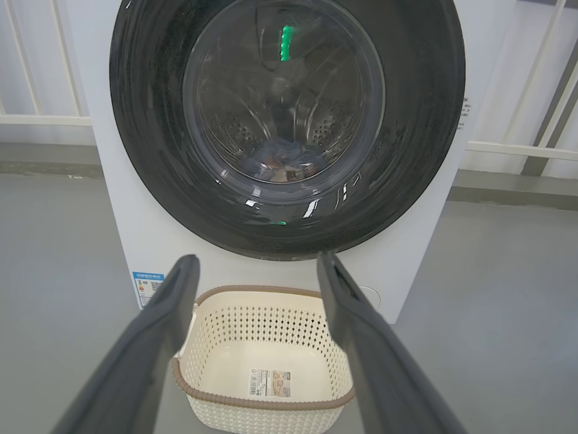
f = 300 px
**From the surface at (415,205), how far is the surface at (492,174)?**
51.1 in.

**From the surface at (569,188), how far is the surface at (124,72)?**
73.5 in.

**From the surface at (55,394), how far is the surface at (80,200)?**
29.9 in.

